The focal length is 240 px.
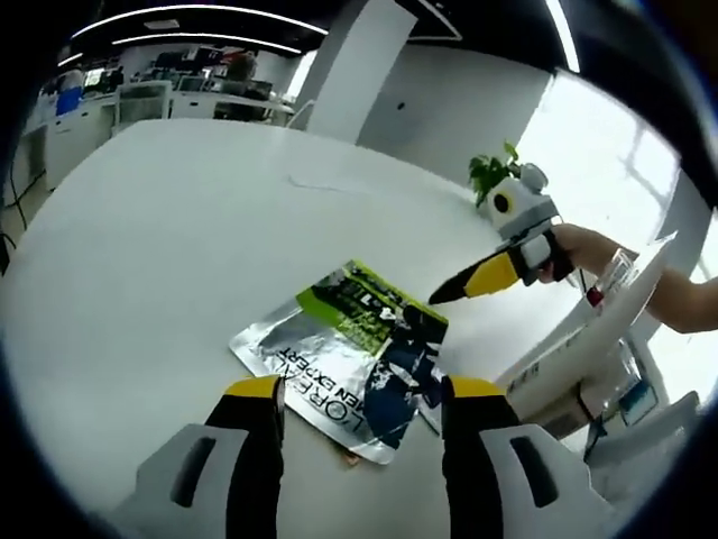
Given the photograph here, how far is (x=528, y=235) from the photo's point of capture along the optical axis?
7.83 inches

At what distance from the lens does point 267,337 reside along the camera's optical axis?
0.469ft

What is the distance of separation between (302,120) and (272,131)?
6.865ft

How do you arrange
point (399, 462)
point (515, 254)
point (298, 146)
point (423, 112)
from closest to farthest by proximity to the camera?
point (399, 462) → point (515, 254) → point (298, 146) → point (423, 112)

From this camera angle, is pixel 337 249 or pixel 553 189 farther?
pixel 553 189

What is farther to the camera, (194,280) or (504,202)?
(504,202)

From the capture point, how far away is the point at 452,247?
0.417 metres

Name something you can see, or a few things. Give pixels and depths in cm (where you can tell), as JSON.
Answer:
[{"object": "small potted plant", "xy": [490, 174], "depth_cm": 84.4}, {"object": "flat foil pouch", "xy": [347, 349], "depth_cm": 15.9}, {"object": "white storage rack", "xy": [595, 326]}, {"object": "clear bottle", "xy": [606, 275]}, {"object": "white table", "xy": [168, 248], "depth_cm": 15.4}]

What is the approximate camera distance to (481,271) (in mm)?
184

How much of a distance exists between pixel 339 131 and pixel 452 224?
2.562 meters

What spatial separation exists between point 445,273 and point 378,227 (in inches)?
4.64

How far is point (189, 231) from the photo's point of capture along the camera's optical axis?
180 mm

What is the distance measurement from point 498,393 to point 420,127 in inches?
126.42

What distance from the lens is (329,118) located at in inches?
91.63

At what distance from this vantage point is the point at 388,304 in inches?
8.47

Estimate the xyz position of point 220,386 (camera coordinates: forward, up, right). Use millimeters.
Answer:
(104, -66, -81)

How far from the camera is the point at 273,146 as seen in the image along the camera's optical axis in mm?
501

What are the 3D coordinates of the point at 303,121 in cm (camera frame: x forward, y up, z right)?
(226.9, 167.5, -69.0)
